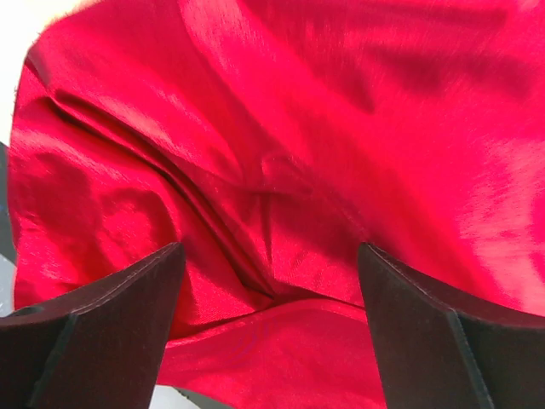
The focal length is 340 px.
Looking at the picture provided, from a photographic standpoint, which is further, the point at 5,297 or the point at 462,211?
the point at 5,297

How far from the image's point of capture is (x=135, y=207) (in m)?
0.157

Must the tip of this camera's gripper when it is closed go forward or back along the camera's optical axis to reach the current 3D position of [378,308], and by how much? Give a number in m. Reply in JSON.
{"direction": "back", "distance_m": 0.028}

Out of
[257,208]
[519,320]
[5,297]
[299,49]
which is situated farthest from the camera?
[5,297]

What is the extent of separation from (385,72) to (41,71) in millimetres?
144

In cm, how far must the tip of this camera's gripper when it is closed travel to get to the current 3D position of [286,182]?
3.2

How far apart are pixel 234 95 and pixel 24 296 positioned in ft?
0.543

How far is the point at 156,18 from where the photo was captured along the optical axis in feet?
0.460

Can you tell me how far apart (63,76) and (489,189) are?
180 mm

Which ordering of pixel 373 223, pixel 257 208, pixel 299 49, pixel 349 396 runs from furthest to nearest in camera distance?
pixel 349 396 → pixel 257 208 → pixel 373 223 → pixel 299 49

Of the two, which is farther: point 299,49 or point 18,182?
point 18,182

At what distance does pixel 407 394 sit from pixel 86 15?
194mm

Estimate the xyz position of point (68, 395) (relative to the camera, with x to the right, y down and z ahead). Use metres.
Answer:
(-0.044, 0.040, 0.071)

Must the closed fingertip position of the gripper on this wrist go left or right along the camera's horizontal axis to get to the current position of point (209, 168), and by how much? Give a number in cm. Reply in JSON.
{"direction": "left", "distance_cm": 2.8}

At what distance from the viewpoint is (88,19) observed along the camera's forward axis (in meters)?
0.148

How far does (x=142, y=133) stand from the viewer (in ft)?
0.478

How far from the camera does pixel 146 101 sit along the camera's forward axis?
14.6 centimetres

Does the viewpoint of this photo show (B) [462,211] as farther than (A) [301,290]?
No

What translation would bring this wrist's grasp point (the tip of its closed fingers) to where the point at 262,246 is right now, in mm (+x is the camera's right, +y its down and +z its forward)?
(-4, 1, 28)

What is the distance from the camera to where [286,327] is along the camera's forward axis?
0.196 m

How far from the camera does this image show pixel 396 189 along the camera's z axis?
13.8 cm

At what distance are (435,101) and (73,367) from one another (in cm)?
13.5

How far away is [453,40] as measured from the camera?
0.110 metres

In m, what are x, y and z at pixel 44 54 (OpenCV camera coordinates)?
(-0.101, -0.067, 0.146)

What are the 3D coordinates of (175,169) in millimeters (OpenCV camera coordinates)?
(-46, -18, 158)

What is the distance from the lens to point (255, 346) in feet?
0.678

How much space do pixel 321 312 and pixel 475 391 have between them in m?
0.122
